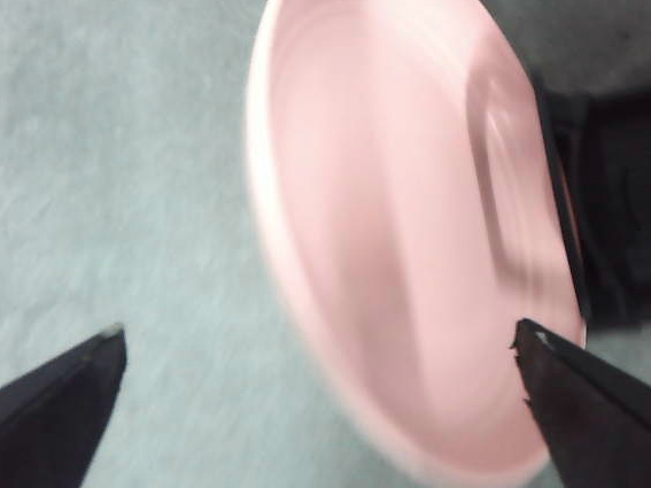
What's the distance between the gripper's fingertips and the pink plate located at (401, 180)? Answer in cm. 11.3
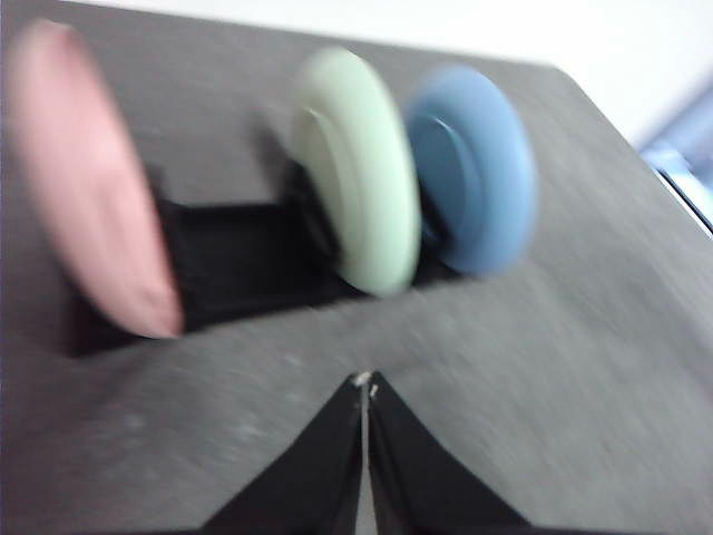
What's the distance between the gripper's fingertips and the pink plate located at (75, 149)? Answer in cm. 19.9
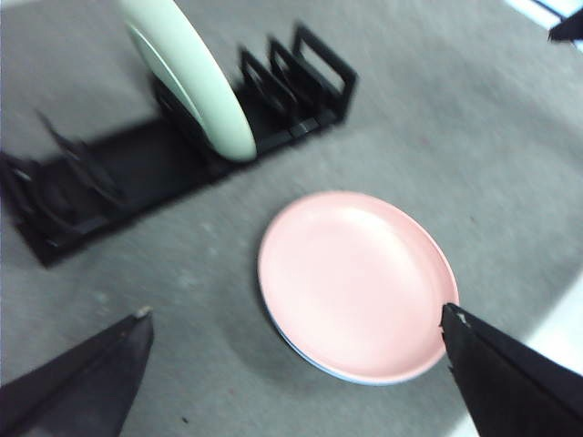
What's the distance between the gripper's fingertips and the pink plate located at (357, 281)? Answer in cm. 32.2
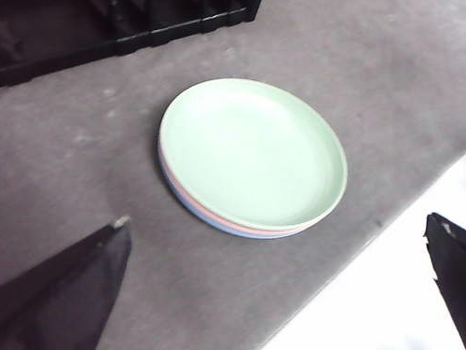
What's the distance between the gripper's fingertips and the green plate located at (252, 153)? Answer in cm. 35.9
